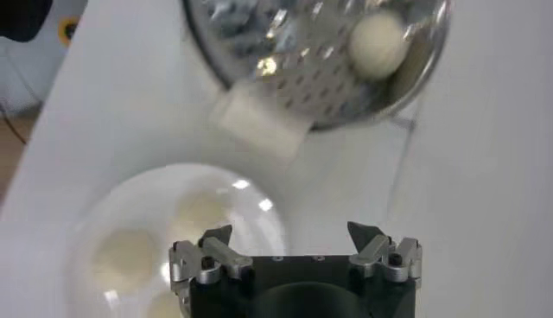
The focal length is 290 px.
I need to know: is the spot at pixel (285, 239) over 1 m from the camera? no
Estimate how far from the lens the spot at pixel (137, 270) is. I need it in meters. 0.403 m
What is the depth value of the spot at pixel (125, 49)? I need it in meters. 0.394 m
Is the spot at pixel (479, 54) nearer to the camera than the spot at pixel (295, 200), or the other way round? the spot at pixel (295, 200)
